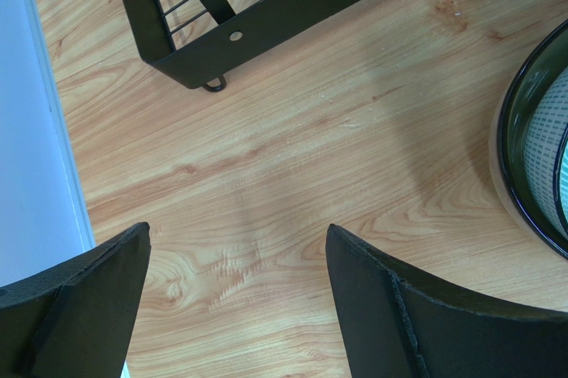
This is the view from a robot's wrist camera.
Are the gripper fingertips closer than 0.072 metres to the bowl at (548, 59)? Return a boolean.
false

